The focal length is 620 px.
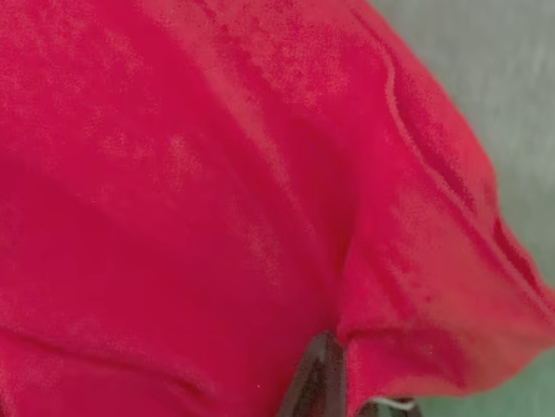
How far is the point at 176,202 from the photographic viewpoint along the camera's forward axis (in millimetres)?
114

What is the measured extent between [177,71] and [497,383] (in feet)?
0.28

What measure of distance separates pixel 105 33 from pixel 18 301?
0.05 meters

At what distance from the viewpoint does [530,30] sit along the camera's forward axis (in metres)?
0.13

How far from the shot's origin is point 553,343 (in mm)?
119

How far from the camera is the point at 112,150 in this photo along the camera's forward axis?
4.52 inches

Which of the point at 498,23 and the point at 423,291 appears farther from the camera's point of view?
the point at 498,23

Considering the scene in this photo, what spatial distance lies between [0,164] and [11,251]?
0.02m

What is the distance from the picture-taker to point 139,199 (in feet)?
0.37

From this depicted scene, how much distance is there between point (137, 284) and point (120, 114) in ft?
0.10

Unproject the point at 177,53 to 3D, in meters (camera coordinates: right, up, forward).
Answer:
(-0.018, 0.028, 0.116)

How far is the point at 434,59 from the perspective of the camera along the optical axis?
0.407ft

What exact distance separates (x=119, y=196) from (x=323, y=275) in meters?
0.04

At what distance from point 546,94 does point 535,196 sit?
2.2cm

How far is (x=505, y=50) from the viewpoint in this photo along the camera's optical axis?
0.13m

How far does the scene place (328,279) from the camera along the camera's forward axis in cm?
11.1

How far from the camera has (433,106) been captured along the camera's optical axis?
4.57 inches

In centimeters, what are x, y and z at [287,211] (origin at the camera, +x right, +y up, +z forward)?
(0.2, -0.1, 11.2)

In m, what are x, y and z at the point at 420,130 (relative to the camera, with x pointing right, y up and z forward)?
(0.026, 0.014, 0.111)
